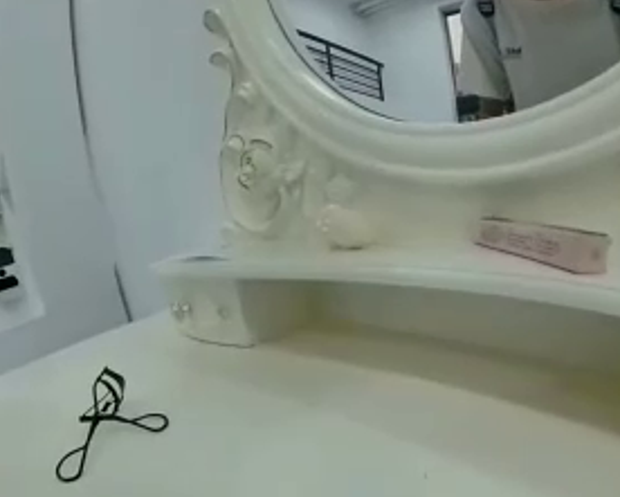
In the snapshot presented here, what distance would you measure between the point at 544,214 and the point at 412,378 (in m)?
0.163

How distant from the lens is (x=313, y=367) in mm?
277

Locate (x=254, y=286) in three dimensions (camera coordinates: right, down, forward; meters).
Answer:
(-0.055, 0.037, 0.337)

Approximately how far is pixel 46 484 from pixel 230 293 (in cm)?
22.8

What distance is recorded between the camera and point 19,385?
31.0cm

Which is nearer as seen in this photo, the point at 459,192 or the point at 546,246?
the point at 546,246

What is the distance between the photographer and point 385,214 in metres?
0.329

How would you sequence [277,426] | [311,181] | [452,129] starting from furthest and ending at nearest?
[311,181] > [452,129] > [277,426]

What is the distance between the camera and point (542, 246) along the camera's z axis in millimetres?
178

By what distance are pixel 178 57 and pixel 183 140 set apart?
146mm

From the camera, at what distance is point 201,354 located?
0.336 metres

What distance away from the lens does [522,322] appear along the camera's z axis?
0.249 meters

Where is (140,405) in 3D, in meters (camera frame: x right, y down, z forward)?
(-0.141, 0.121, 0.238)

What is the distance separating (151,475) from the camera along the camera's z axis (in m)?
0.153

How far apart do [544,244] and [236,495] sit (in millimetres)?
218

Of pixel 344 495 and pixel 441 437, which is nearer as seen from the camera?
pixel 344 495

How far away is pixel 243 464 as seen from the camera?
0.524 feet

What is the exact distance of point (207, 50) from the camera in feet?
1.656

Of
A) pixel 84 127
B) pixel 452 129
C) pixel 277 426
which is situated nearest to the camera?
pixel 277 426

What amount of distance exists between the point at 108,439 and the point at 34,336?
0.901m

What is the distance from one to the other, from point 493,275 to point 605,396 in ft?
0.442

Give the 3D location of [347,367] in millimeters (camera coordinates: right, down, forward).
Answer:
(32, 98, 270)

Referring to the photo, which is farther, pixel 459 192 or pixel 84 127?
pixel 84 127
